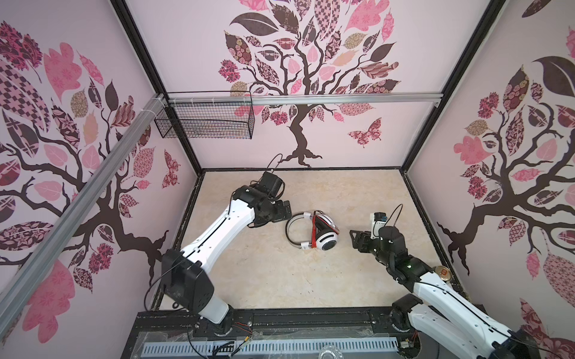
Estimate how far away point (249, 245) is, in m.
0.94
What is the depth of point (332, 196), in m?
1.12
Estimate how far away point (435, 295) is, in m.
0.52
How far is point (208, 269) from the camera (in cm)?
45.5
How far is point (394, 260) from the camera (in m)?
0.62
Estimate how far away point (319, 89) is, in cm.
93.3
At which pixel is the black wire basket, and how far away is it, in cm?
(197, 121), 122.7 cm
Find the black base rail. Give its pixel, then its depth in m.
(302, 323), 0.771 m
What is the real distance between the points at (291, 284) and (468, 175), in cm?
80.4
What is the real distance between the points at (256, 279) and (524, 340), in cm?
73.9
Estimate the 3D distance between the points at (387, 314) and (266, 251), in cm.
51.1
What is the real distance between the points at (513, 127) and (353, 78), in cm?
55.4
